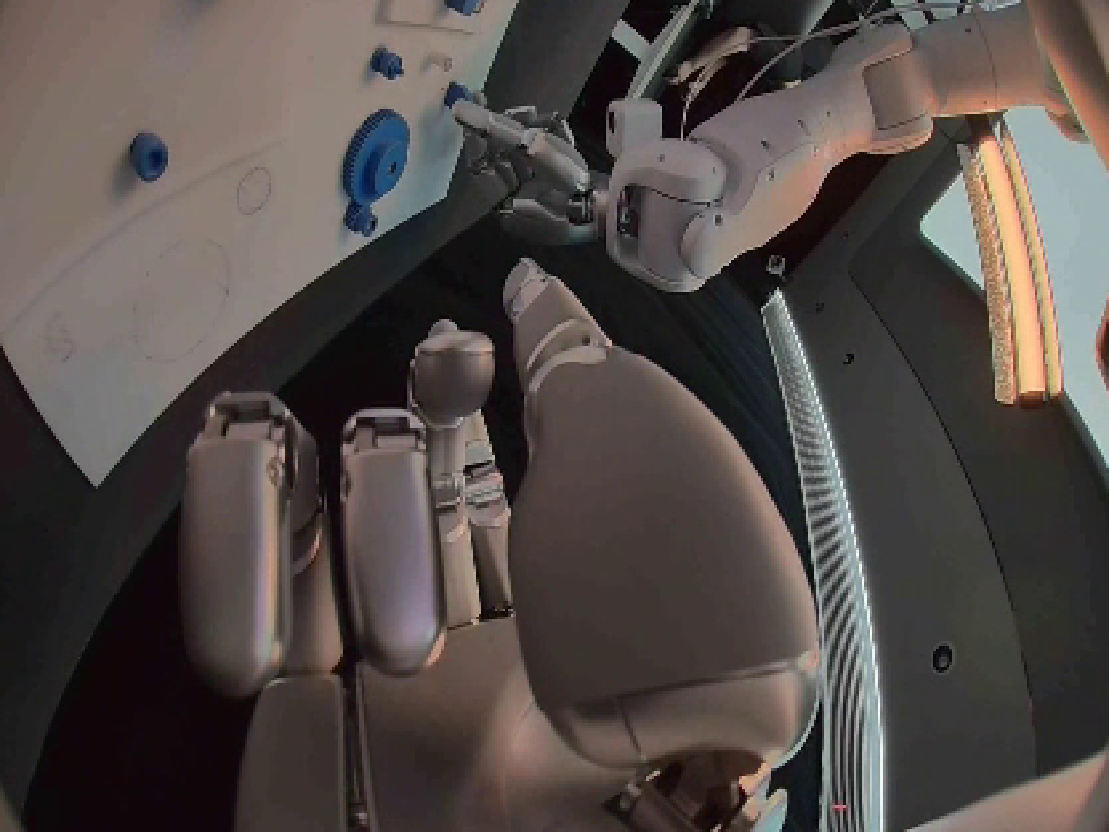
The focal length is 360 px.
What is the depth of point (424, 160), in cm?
30.2
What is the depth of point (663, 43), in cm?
119.1
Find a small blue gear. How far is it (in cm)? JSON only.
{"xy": [376, 152], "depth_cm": 20.9}
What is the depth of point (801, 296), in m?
2.378
